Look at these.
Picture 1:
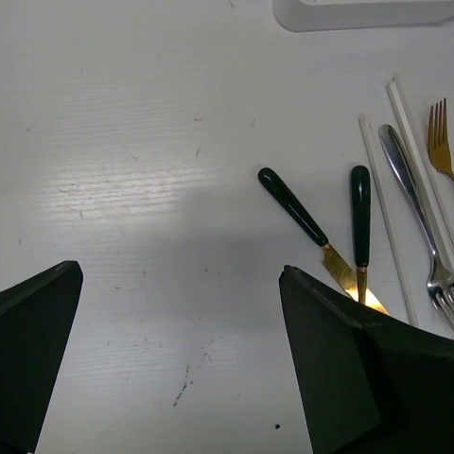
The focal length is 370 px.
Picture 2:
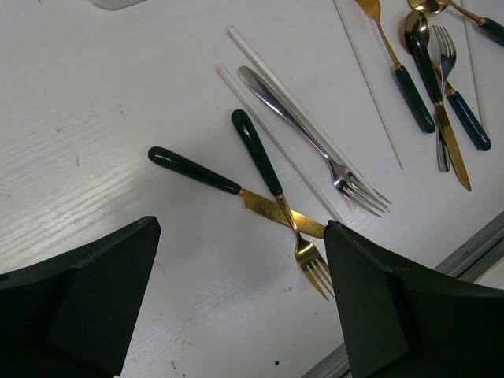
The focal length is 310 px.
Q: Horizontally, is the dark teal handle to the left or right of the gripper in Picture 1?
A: Right
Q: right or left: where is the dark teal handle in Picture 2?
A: Left
